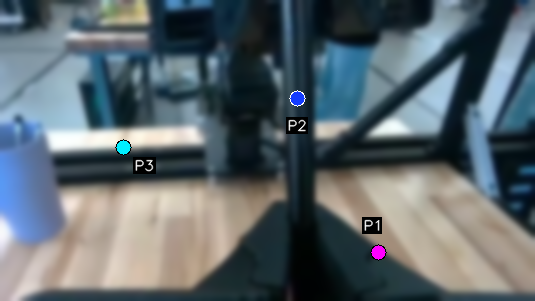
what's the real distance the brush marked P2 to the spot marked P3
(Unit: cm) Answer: Approx. 59.8cm.
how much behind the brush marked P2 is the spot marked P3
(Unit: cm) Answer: Approx. 53.7cm.
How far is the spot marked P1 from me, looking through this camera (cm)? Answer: Approx. 7.2cm.
